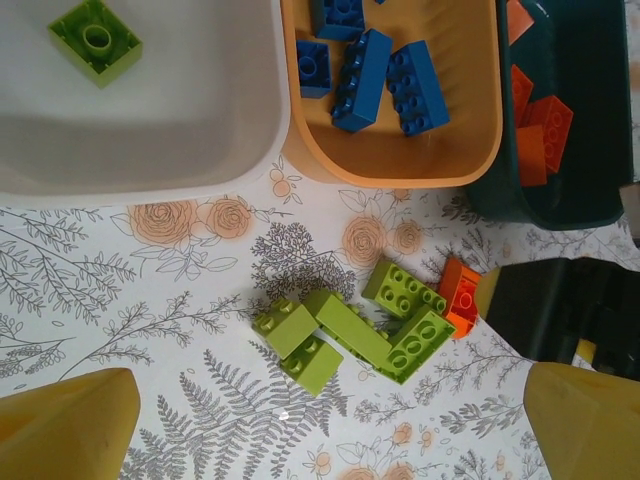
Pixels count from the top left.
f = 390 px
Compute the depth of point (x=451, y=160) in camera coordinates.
About 294 mm.

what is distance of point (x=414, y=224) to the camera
About 326 mm.

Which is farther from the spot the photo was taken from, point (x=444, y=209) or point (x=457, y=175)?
Point (x=444, y=209).

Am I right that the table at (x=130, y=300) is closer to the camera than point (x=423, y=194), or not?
Yes.

